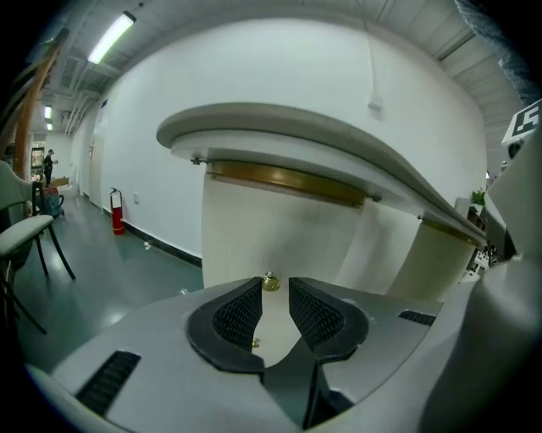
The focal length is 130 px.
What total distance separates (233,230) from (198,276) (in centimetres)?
91.1

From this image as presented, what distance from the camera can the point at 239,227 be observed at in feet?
0.45

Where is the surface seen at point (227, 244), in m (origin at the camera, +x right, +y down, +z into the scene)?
(-0.056, 0.035, 0.146)

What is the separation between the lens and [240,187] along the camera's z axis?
13.8 cm

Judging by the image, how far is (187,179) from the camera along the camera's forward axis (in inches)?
28.42

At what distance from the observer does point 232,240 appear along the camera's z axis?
0.14m

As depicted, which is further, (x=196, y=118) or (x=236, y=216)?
(x=236, y=216)

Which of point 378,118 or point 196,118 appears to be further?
point 378,118

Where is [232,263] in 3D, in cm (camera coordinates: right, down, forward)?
(-5.1, 5.8, 14.6)

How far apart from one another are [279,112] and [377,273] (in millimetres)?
965

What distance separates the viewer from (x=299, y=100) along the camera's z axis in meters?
0.55

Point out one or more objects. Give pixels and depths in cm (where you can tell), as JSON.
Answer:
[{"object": "fire extinguisher", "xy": [116, 211]}, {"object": "small brass knob", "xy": [271, 283], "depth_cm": 13.6}, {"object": "chair", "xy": [26, 237]}]

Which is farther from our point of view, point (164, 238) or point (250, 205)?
point (164, 238)

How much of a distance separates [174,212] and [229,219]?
93.8cm

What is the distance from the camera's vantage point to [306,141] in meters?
0.08

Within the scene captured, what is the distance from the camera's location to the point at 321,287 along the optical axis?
0.260ft

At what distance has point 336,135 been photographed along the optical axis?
67 millimetres

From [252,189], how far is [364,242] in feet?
2.41
